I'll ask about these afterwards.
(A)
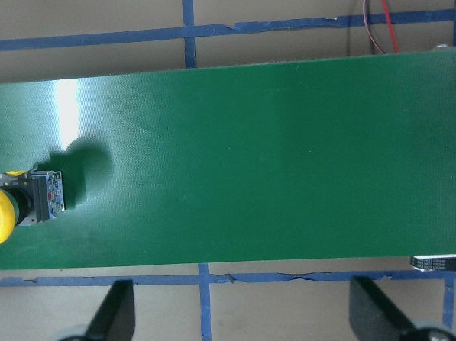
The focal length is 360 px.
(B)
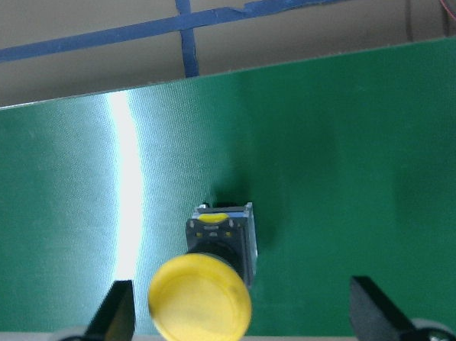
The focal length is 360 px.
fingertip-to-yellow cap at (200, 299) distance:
2.9 centimeters.
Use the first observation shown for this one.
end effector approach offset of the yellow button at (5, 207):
6.7 centimeters.
